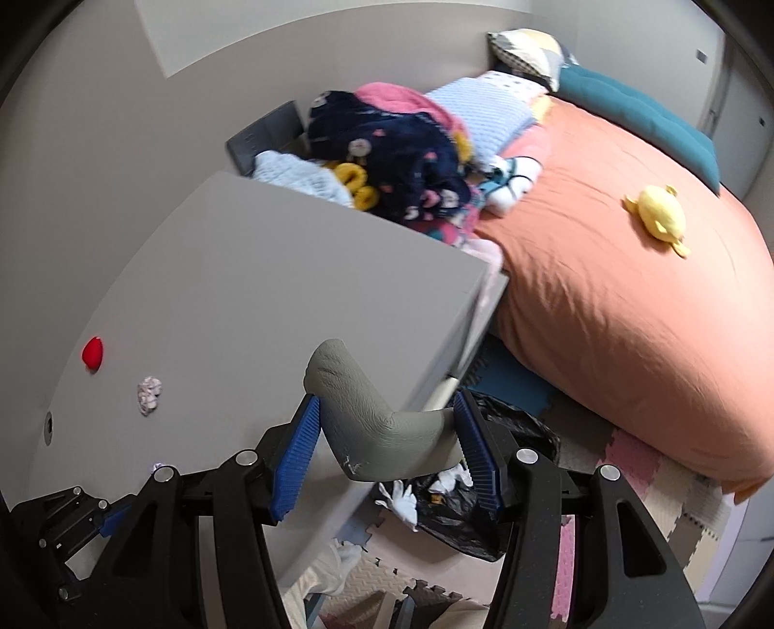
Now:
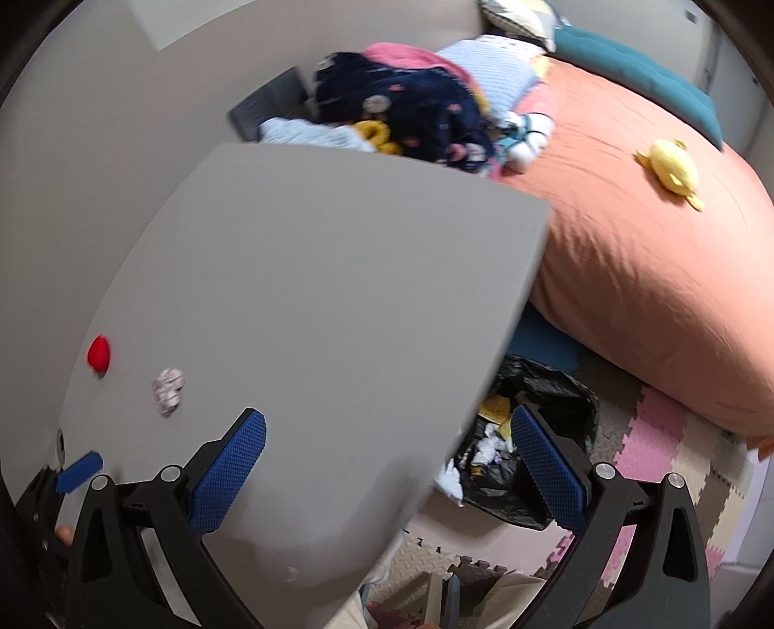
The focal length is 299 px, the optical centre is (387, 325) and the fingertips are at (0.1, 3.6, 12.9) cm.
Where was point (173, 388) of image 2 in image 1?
[152, 394]
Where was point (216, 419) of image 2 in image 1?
[185, 424]
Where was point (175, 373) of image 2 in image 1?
[156, 382]
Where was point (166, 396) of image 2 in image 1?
[147, 399]
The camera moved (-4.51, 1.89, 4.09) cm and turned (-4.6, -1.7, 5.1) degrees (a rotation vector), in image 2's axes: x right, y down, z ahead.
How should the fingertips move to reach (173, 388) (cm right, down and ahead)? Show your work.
Match in image 1: (152, 394)
Lens distortion: too large to triangulate
Estimated depth ≈ 20.4 cm
Right of the camera ≈ -18.5 cm
Down from the camera ≈ 5.4 cm
Offset = (right, down, depth) - fingertips = (-18.5, 5.4, 20.4) - (0.1, 3.6, 12.9) = (-18.6, 1.8, 7.5) cm
Is that point where the fingertips would close? no
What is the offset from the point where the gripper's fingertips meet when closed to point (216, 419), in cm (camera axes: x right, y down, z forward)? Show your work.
Match in image 1: (185, 424)
Lens distortion: too large to triangulate
Estimated depth ≈ 19.6 cm
Right of the camera ≈ -13.3 cm
Down from the camera ≈ 7.3 cm
Offset = (right, down, depth) - fingertips = (-13.3, 7.3, 19.6) - (0.1, 3.6, 12.9) = (-13.4, 3.7, 6.7) cm
Is that point where the fingertips would close? no
